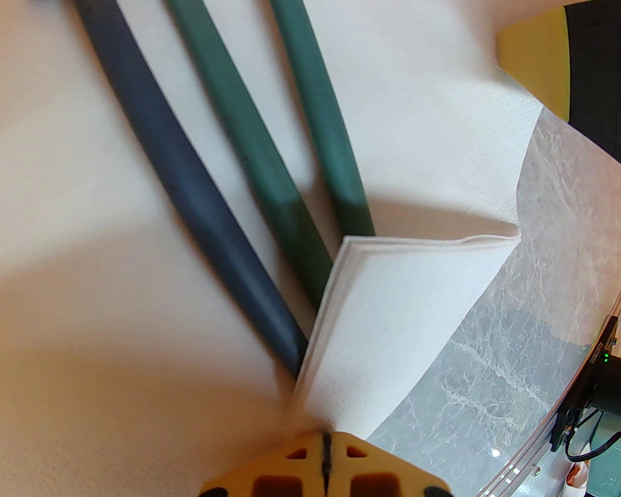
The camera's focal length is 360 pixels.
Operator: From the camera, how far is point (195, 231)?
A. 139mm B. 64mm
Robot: B.
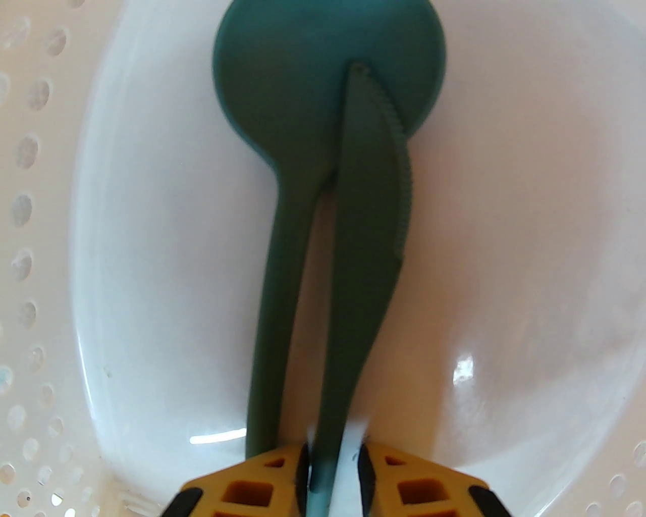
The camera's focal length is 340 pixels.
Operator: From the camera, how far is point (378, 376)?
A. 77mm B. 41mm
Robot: A.
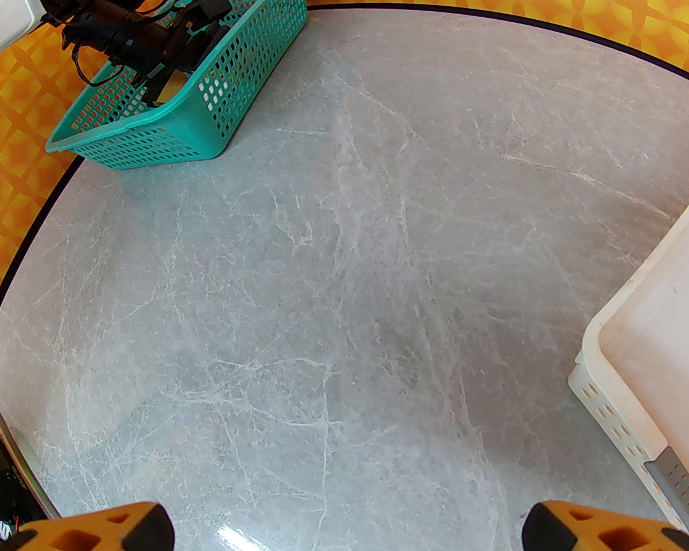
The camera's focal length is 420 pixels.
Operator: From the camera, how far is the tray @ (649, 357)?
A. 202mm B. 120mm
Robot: A.
